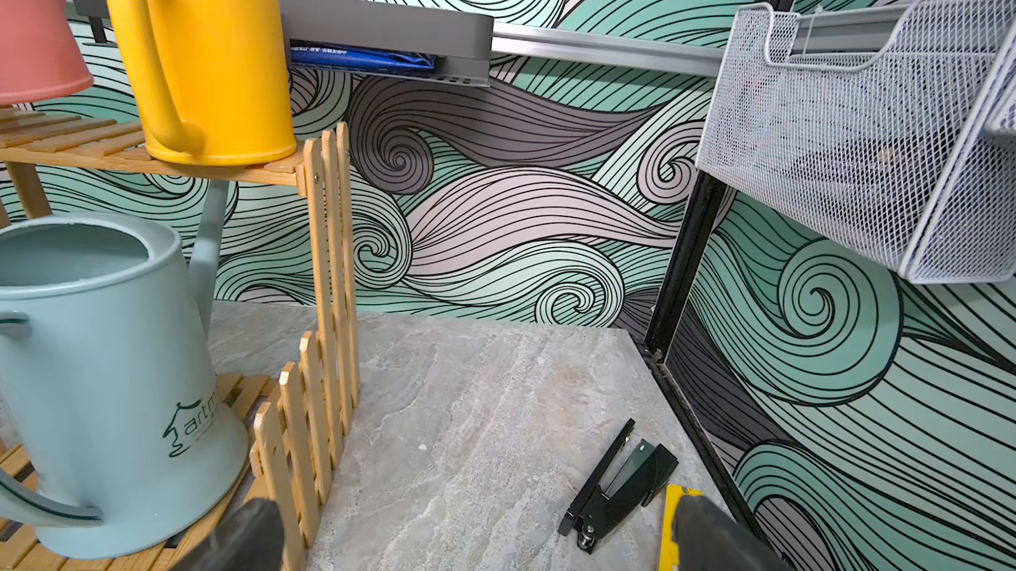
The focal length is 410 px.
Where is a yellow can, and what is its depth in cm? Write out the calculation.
Location: (215, 50)
Opposite edges: (120, 50), (282, 31)
Size in pixels = √((282 - 120)² + (50 - 31)²) = 163 px
True size ≈ 9.6 cm
Depth = focal length · true size / size in pixels = 410 · 9.6 / 163 = 24.1 cm
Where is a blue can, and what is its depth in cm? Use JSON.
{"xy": [95, 366], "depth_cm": 25.0}
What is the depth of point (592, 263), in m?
0.649
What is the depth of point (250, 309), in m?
0.611
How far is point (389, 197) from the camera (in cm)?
61.1
